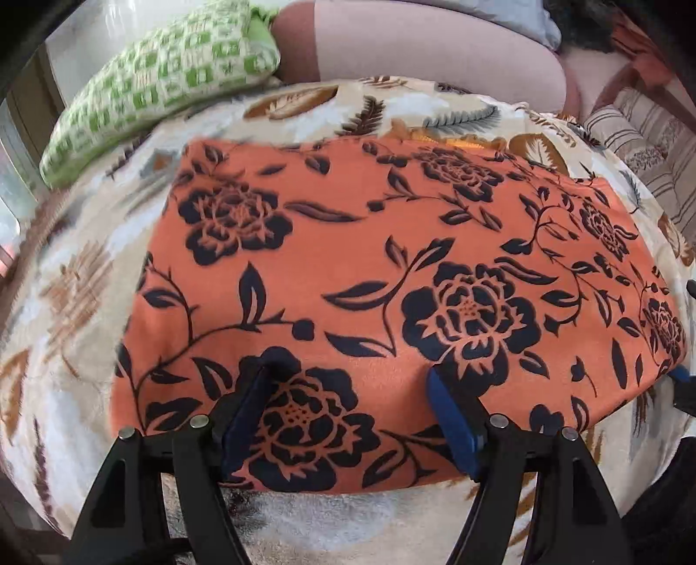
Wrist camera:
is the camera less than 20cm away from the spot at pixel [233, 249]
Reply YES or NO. YES
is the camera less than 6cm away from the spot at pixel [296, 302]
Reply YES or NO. NO
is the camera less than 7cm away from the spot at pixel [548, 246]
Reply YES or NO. NO
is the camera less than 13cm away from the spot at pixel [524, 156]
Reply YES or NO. NO
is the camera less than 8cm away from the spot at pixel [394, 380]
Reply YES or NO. NO
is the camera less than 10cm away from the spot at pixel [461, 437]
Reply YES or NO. YES
